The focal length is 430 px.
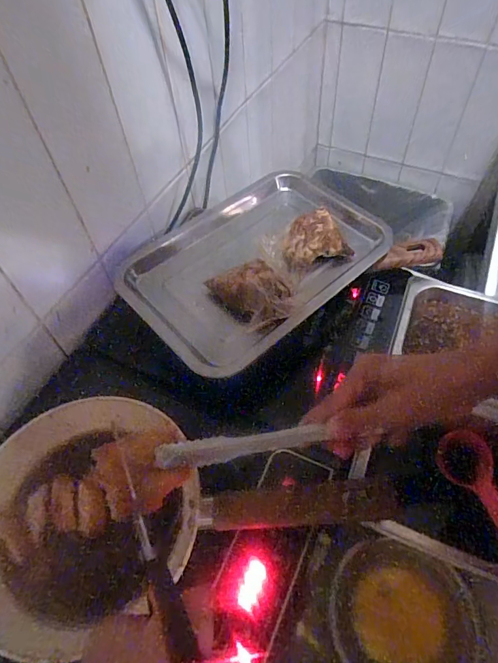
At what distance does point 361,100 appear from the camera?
39.98 inches

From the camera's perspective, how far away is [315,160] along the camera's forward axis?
110.5 centimetres

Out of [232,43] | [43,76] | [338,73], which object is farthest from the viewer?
[232,43]

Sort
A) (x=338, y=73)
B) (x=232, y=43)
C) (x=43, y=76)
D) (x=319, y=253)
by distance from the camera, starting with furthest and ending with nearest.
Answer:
(x=232, y=43) → (x=338, y=73) → (x=319, y=253) → (x=43, y=76)

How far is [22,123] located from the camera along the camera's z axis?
381 mm

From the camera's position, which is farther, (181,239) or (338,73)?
(338,73)

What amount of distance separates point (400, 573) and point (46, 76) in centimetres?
59.8

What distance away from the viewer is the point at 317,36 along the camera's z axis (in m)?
0.855

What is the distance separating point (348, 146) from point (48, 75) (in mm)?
851

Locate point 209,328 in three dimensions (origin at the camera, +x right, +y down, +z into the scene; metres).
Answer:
(-0.043, -0.005, 0.481)

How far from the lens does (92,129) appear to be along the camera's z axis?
470 mm

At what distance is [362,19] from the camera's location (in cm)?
84.8

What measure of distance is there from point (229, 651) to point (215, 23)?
666 millimetres

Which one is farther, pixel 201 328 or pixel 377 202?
pixel 377 202

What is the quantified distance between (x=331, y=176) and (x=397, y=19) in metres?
0.370

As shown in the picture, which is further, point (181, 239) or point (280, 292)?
point (181, 239)

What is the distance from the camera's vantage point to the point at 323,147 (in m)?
1.097

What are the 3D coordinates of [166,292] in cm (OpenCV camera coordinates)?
(-9.6, -4.8, 51.2)

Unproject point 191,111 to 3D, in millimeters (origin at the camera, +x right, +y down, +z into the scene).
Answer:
(-76, -294, 561)

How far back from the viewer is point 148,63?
0.502 metres

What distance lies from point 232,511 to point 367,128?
3.289 ft

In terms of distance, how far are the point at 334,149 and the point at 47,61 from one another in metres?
0.841

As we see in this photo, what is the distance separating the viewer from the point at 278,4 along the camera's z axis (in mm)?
1019
